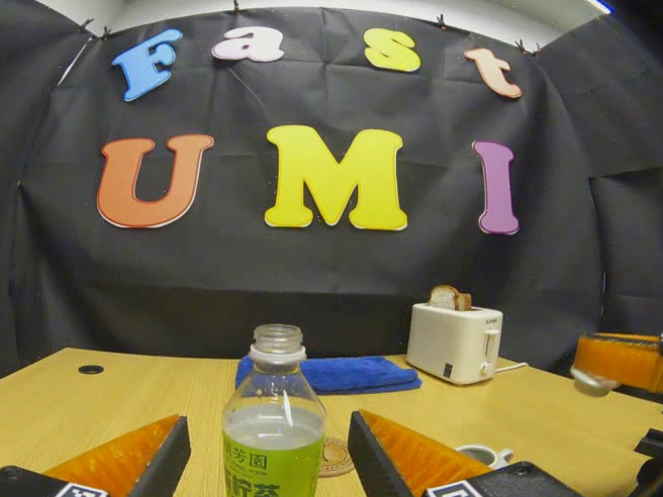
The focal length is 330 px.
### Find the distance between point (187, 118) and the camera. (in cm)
About 70.7 centimetres

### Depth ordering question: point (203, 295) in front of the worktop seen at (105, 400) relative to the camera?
No

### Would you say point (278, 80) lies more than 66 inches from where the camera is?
No

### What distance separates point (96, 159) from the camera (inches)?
About 25.0 inches

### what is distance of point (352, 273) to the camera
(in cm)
About 70.2 centimetres

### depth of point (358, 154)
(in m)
About 0.748 metres

